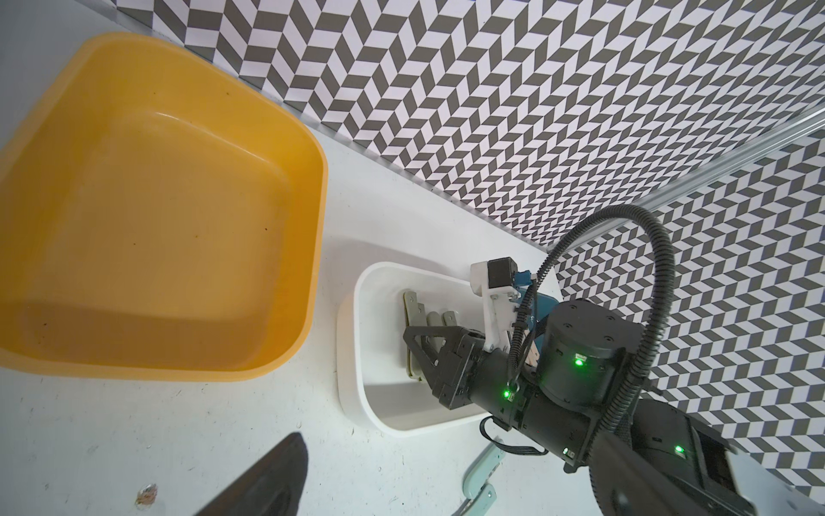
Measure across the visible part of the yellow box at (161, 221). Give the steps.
Actual size ≈ 24.2 cm
Endpoints: (154, 380), (169, 44)
Size in the image = sqrt((169 - 154)^2 + (380 - 44)^2) = 336 px
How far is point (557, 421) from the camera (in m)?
0.234
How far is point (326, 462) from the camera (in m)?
0.270
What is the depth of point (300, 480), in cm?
9.1
